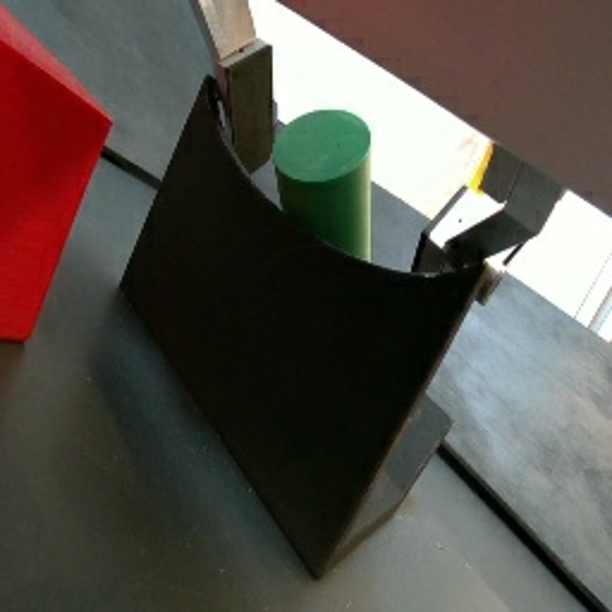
Need depth of the spot at column 577, row 546 from the camera. Answer in centimetres.

25.5 cm

Now determine: the spot at column 584, row 223 or the spot at column 80, row 187, which is farther from the camera?

the spot at column 584, row 223

how much further is the spot at column 438, row 178 than the spot at column 68, row 553 from the cam
Answer in centimetres.

48.6 cm

The spot at column 390, row 51 is how far from the camera in centimetres?

7.3 cm

For this image, determine the depth of the spot at column 579, row 436. Answer in centimetres.

30.0 cm

For the log: distance between the spot at column 80, row 187 and the spot at column 579, row 436 in centimetres?

36.4 cm

Any idea how far the spot at column 577, row 546 is from the spot at column 68, row 553 in centimetres?

31.3 cm

